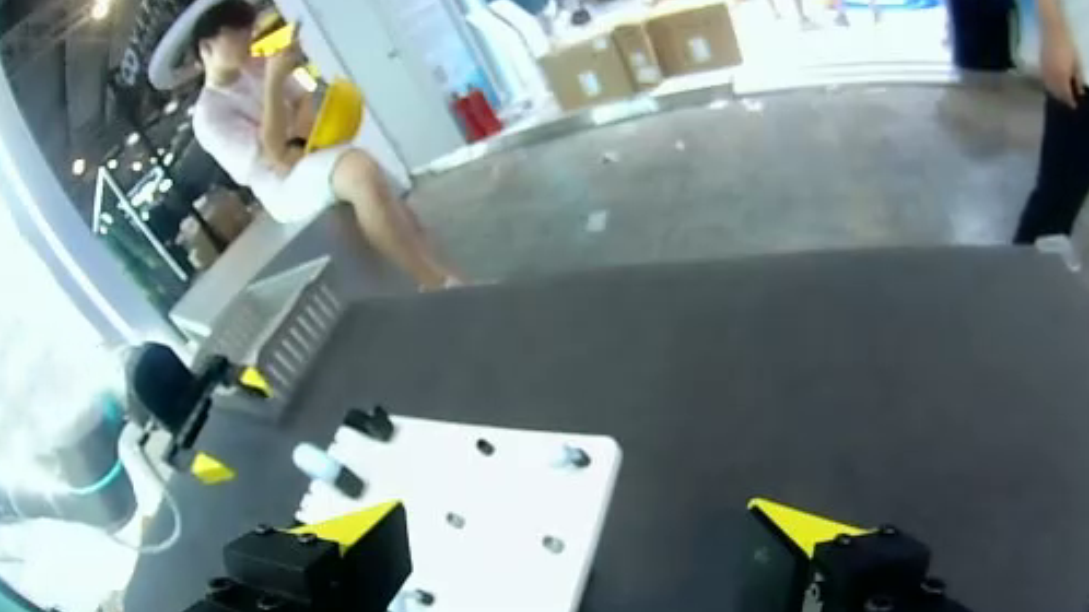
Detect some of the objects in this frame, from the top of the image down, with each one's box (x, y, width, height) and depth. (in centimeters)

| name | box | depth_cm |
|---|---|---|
| cardboard box | [610, 22, 53, 70] | 240.3 |
| cardboard box | [538, 33, 96, 78] | 258.9 |
| cardboard box | [195, 186, 59, 57] | 313.7 |
| gray plastic basket | [201, 258, 145, 162] | 49.2 |
| black plastic part | [343, 407, 53, 35] | 36.7 |

